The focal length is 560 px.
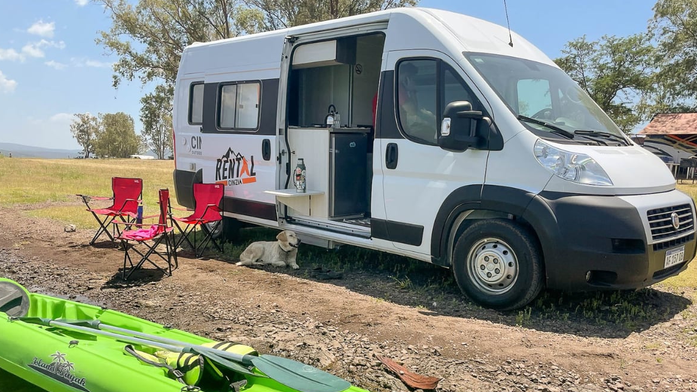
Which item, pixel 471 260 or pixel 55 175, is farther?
pixel 55 175

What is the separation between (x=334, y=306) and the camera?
538 centimetres

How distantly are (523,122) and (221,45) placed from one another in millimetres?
4652

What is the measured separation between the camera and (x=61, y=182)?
57.8ft

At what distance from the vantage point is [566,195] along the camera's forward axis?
474cm

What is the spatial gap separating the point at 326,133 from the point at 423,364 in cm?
352

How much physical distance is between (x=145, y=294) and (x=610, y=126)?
5.11 m

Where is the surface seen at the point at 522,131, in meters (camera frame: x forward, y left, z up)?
(5.00, -1.53, 0.57)

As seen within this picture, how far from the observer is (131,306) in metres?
5.58

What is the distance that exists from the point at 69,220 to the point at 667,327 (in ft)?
31.3

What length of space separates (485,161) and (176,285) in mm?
3584

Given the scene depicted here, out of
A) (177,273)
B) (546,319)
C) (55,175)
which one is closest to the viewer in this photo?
(546,319)

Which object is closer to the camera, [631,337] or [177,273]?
[631,337]

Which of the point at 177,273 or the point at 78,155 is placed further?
the point at 78,155

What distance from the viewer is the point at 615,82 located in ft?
111

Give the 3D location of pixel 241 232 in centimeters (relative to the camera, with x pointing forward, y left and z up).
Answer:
(895, 171, -58)

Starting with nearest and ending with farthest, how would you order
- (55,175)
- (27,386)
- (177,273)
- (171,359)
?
1. (171,359)
2. (27,386)
3. (177,273)
4. (55,175)

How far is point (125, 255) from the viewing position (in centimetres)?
653

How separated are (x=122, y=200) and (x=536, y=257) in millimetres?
6231

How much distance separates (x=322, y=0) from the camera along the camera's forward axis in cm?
2607

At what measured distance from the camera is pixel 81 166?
26970 mm

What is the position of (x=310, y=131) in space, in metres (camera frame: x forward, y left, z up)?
(7.08, 0.48, 0.81)

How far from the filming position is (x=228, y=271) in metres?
6.86
